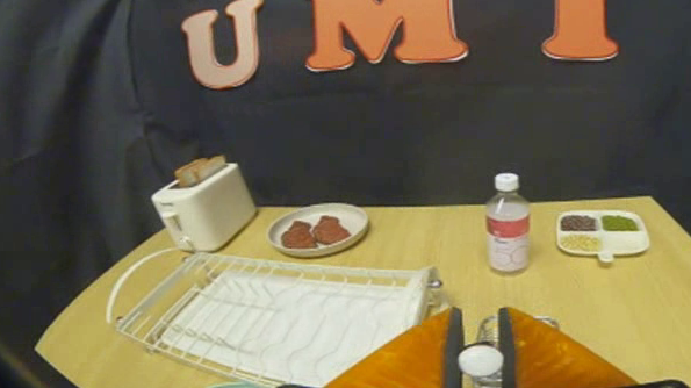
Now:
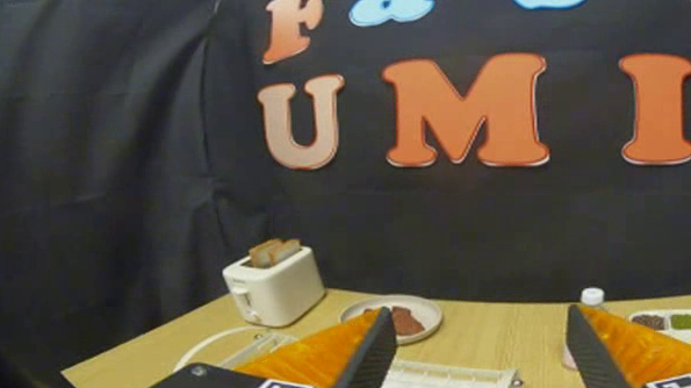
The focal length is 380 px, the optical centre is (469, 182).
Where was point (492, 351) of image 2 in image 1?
[419, 254]
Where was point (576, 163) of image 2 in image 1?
[496, 58]
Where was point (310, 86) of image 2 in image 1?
[231, 8]
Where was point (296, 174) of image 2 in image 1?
[220, 94]
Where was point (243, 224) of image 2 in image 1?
[176, 154]
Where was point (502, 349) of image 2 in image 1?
[429, 251]
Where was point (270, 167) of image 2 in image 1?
[195, 92]
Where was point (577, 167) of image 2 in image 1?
[498, 63]
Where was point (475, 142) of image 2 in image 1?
[392, 41]
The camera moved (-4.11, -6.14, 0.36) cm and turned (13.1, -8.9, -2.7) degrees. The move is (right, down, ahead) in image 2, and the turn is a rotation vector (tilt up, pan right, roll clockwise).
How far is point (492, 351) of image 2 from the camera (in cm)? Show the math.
Same point in image 1: (419, 254)
Lens distortion: too large to triangulate
Estimated depth: about 61.5 cm
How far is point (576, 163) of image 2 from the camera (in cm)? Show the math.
Same point in image 1: (496, 58)
Lens distortion: too large to triangulate
Estimated depth: about 79.9 cm
